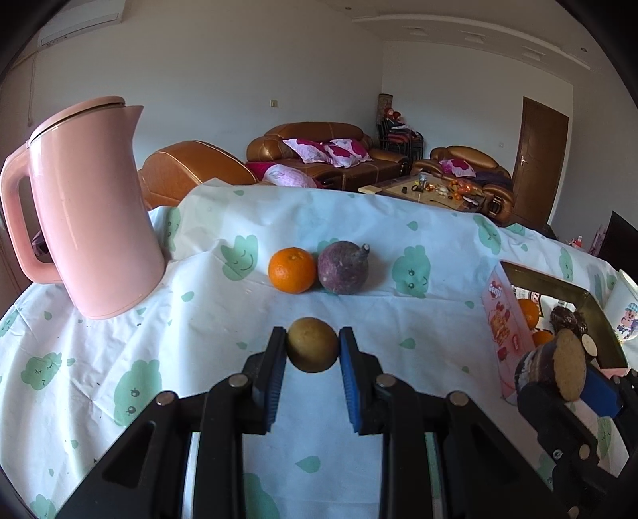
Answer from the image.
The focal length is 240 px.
<question>need width of the small brown round fruit at pixel column 313, row 343
Tell me briefly.</question>
<answer>Maybe 2.4 cm.</answer>
<question>Determine whether the purple fruit at pixel column 342, row 264 is wider than 3 cm.</question>
<answer>yes</answer>
<question>What's the depth to the tall pink kettle at pixel column 107, row 247? Answer in a sentence.</question>
<answer>The depth is 17.6 cm.</answer>
<question>Tell me how far it is between the purple fruit at pixel column 342, row 264 and the small brown round fruit at pixel column 313, row 343. Tell me briefly.</question>
<answer>Estimated: 11.6 cm.</answer>
<question>Out of the purple fruit at pixel column 342, row 264 and the small brown round fruit at pixel column 313, row 343, which is closer in? Answer in a sentence.</question>
<answer>I'd say the small brown round fruit.</answer>
